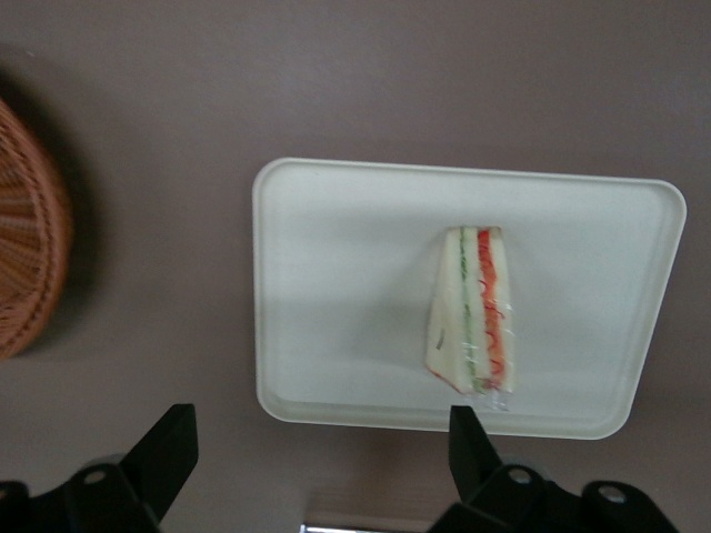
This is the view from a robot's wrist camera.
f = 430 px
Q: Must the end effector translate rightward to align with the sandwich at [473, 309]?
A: yep
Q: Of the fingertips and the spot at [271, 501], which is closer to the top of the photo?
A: the fingertips
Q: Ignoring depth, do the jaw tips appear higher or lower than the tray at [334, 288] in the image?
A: lower
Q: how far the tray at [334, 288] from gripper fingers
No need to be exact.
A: 10 inches
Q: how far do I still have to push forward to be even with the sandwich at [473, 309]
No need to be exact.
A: 7 inches
